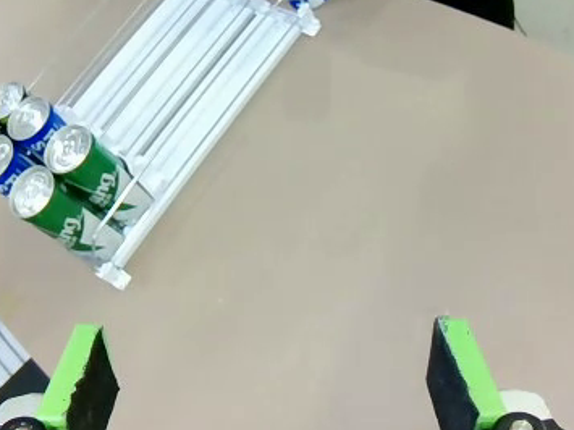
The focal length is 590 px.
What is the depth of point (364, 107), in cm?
62.1
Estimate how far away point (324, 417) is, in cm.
48.1
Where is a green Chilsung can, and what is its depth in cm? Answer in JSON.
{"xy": [41, 199], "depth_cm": 49.9}
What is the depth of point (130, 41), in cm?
76.3
